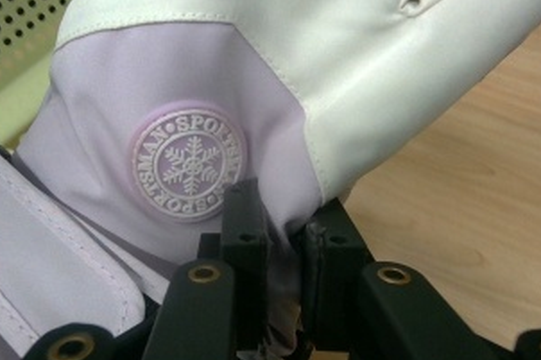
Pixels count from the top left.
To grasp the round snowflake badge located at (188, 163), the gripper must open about 2 cm.
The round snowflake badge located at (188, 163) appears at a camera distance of 8 cm.
